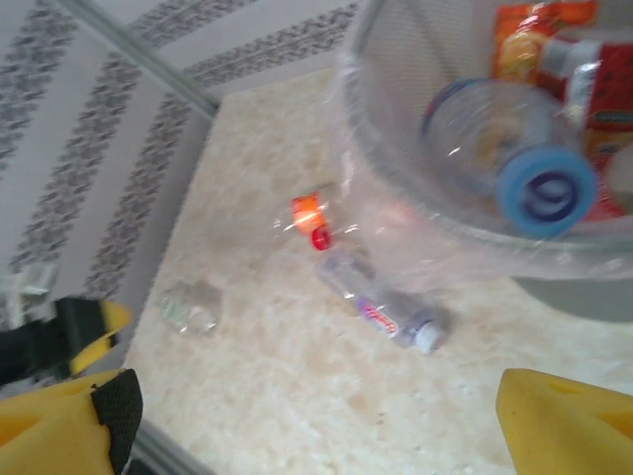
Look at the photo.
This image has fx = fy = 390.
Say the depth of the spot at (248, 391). 570 millimeters
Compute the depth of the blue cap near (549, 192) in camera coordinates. 139 millimeters
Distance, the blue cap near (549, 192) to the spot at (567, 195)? 6 millimeters
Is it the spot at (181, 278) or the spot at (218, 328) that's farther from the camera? the spot at (181, 278)
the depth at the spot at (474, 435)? 382 millimeters
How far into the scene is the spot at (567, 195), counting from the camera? 138 millimeters
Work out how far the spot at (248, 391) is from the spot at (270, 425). 64 millimeters
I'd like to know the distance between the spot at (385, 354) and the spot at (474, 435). 125 millimeters
